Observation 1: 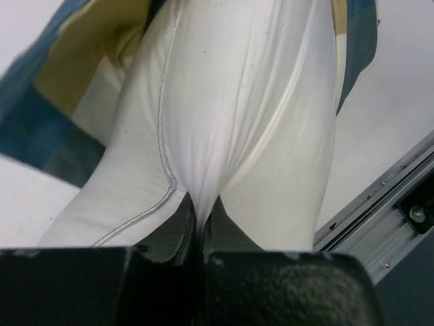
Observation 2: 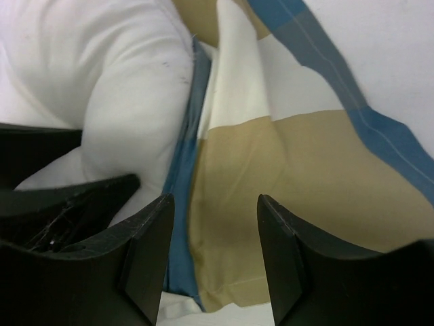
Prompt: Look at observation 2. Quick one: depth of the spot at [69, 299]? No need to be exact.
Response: Close to 5cm.

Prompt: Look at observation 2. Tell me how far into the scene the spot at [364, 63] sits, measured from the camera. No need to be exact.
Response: Looks like 28cm.

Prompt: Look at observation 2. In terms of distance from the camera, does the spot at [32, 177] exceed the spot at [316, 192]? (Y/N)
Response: N.

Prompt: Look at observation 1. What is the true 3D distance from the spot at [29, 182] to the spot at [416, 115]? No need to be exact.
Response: Looks like 67cm.

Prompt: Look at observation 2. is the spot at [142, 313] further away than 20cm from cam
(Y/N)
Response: N.

